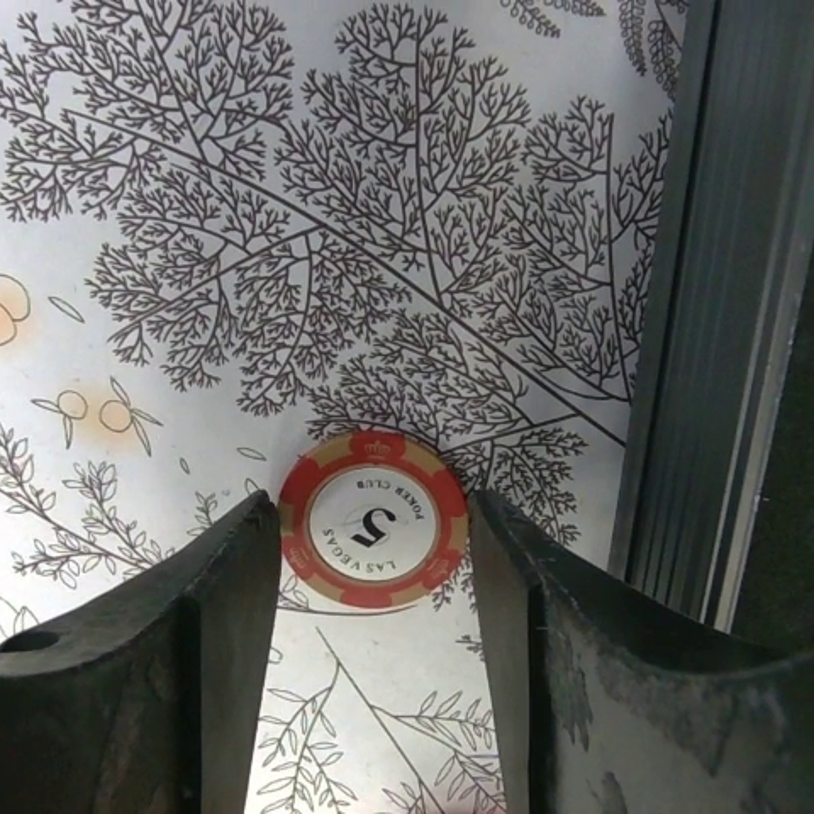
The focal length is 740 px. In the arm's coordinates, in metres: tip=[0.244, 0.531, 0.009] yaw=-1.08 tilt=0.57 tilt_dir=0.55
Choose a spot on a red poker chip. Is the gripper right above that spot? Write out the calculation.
Red poker chip: at (373, 538)
Going straight down, the gripper lands at: (374, 503)
Gap right in the image ≈ -0.001 m
Gap up in the image ≈ -0.008 m
Image right, in the arm's axes = (cos(yaw), sin(yaw)) = (cos(-1.08), sin(-1.08)) = (0.471, -0.882)
Image up, in the arm's axes = (-sin(yaw), cos(yaw)) = (0.882, 0.471)
Move = gap right · image right + gap up · image up = -0.001 · (0.471, -0.882) + (-0.008) · (0.882, 0.471) = (-0.008, -0.003) m
New position = tip + move = (0.244, 0.531) + (-0.008, -0.003) = (0.236, 0.528) m
Distance to move = √((-0.008)² + (-0.003)²) = 0.009 m
Lined up (within 0.02 m)? 0.009 < 0.02, so yes
